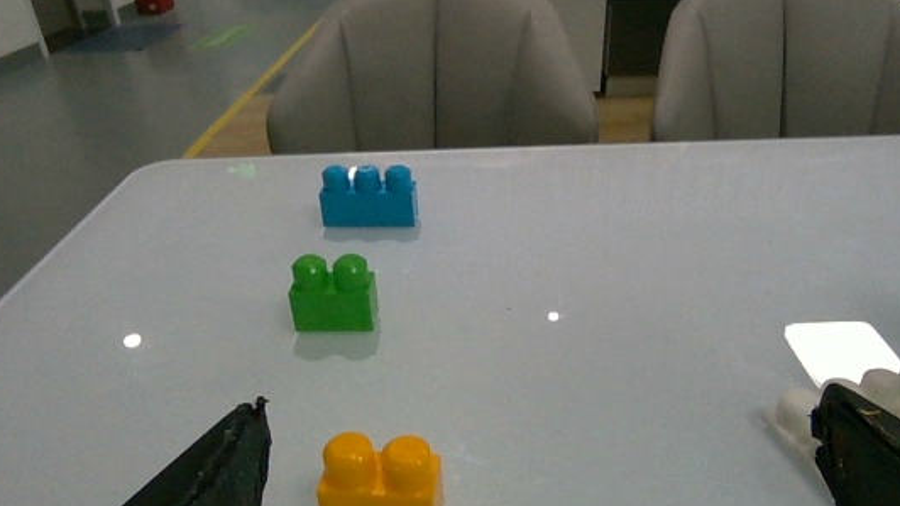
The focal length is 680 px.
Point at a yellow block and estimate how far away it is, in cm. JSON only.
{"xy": [381, 486], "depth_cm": 35.7}
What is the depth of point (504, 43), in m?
0.989
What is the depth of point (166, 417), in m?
0.470
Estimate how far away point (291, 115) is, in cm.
101.9
